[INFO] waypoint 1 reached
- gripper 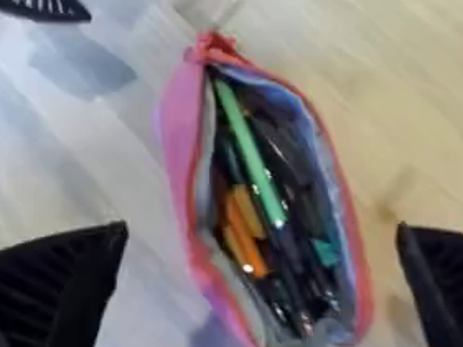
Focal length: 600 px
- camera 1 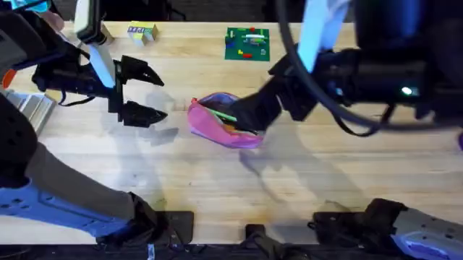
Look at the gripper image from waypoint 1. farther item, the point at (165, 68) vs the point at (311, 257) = the point at (165, 68)
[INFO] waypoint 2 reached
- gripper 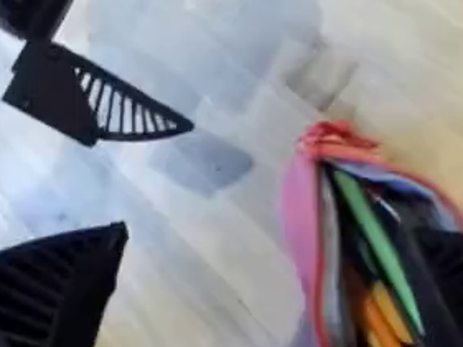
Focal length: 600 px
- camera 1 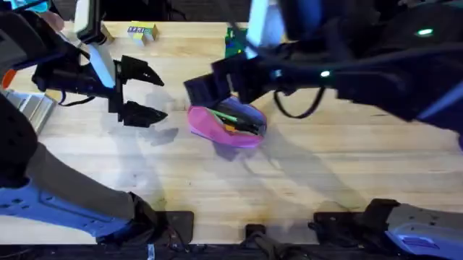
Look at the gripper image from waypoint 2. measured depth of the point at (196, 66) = 48.4 centimetres
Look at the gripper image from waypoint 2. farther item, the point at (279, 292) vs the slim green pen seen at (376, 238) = the point at (279, 292)
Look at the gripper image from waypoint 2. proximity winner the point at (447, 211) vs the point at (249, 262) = the point at (447, 211)
